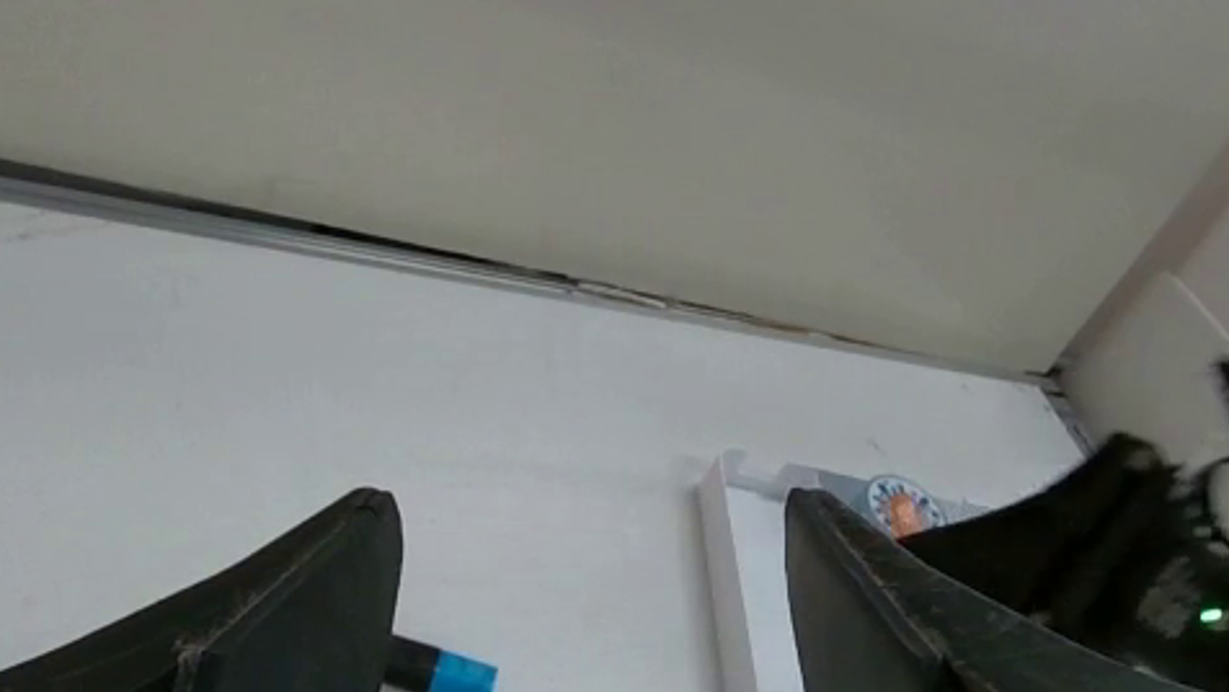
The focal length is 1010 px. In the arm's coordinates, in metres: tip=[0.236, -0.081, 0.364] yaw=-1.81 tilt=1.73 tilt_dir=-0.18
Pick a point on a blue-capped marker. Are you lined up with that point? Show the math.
Blue-capped marker: at (429, 672)
Spot straight below the gripper: below the image
Gap right in the image ≈ 0.037 m
Gap up in the image ≈ 0.190 m
Image right, in the arm's axes = (cos(yaw), sin(yaw)) = (cos(-1.81), sin(-1.81)) = (-0.237, -0.972)
Image up, in the arm's axes = (-sin(yaw), cos(yaw)) = (0.972, -0.237)
Move = gap right × image right + gap up × image up = 0.037 × (-0.237, -0.972) + 0.190 × (0.972, -0.237) = (0.176, -0.081) m
Goal = tip + move = (0.236, -0.081) + (0.176, -0.081) = (0.412, -0.162) m
Length of the move = √(0.176² + (-0.081)²) = 0.194 m
Lined up (within 0.02 m)? 0.194 ≥ 0.02, so no
